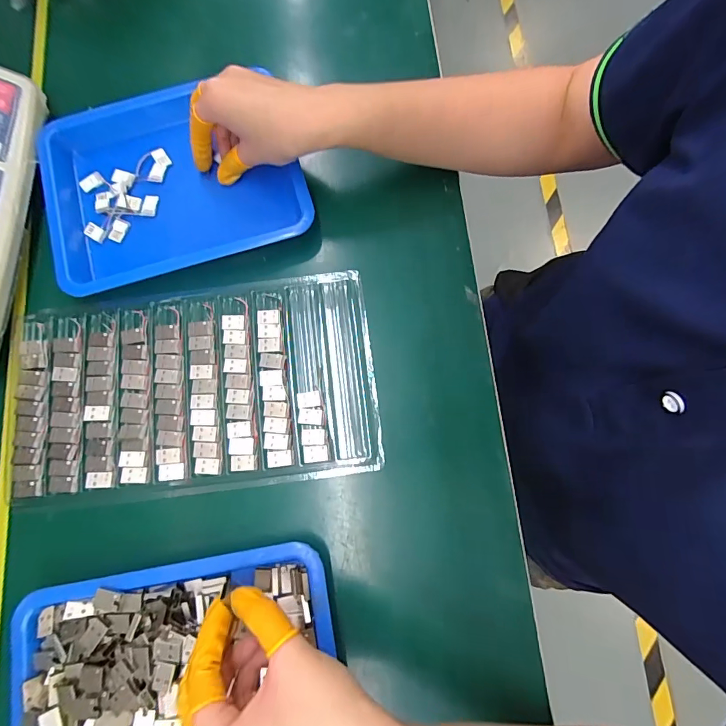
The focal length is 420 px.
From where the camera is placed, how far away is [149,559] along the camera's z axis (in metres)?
0.32

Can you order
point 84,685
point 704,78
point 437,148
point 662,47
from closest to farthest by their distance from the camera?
point 704,78, point 662,47, point 84,685, point 437,148

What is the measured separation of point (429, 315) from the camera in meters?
0.36

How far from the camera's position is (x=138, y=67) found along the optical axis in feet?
1.76

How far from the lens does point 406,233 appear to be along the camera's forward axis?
374 millimetres

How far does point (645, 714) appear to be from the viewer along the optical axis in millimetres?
517

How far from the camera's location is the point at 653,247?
0.688 feet

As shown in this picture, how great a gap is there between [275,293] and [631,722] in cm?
65.6

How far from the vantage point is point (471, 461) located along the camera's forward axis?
33.0 centimetres

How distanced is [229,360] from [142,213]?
0.529ft

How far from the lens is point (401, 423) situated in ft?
1.10

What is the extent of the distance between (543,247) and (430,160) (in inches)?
36.42

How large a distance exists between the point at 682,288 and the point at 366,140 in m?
0.24

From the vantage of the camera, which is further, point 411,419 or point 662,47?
point 411,419

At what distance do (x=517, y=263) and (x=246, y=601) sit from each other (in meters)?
1.12

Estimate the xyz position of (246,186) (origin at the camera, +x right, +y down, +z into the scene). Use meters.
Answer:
(-0.104, -0.158, 0.379)

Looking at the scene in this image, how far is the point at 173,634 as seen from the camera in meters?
0.28

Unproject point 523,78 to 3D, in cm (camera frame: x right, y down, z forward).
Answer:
(12.4, -21.9, 32.6)

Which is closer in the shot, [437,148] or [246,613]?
[246,613]

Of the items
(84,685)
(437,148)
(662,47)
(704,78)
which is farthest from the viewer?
(437,148)

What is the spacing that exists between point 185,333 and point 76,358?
9.1 centimetres

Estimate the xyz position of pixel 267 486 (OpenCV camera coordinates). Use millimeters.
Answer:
(-75, 96, 329)

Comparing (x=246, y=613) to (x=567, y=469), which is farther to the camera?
(x=567, y=469)
